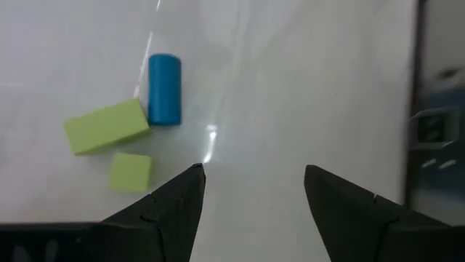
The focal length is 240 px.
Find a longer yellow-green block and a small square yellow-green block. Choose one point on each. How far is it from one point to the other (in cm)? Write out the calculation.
Longer yellow-green block: pixel (106, 126), depth: about 18.9 cm
Small square yellow-green block: pixel (131, 172), depth: about 19.0 cm
Offset across the image: about 4.3 cm
Depth offset = 19.0 - 18.9 = 0.1 cm
Straight-line distance = sqrt(offset across the image^2 + depth offset^2) = sqrt(4.3^2 + 0.1^2) = 4.3 cm
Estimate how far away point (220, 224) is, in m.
0.232
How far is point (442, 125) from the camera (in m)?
0.262
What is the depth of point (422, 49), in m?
0.309
